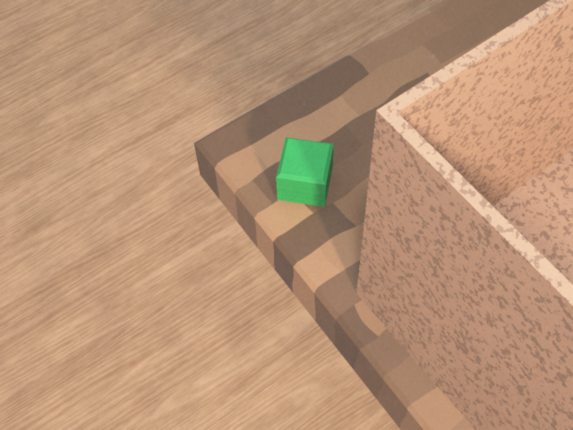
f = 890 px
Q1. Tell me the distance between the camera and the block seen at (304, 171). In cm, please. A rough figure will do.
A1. 36 centimetres.

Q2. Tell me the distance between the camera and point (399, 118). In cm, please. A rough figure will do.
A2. 25 centimetres.

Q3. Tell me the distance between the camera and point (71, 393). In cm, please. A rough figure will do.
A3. 124 centimetres.

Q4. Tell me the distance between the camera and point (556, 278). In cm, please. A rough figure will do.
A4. 22 centimetres.

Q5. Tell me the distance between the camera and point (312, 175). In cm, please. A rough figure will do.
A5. 36 centimetres.

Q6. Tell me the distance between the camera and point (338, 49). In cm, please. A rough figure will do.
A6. 154 centimetres.

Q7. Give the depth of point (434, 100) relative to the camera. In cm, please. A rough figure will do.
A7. 26 centimetres.

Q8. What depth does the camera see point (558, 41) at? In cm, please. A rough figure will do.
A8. 29 centimetres.

